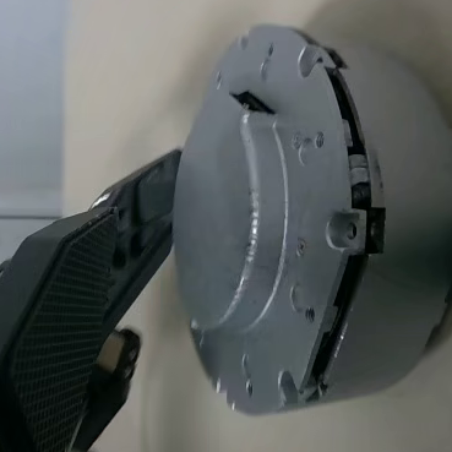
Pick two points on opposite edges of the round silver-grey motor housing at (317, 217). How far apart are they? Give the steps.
True size ~ 6.7 cm
Edges: (298, 405), (335, 45)
Size in the image = sqrt((335 - 298)**2 + (405 - 45)**2) = 362 px
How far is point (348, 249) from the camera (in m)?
0.078
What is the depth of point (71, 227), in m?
0.082
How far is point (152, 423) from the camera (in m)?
0.275
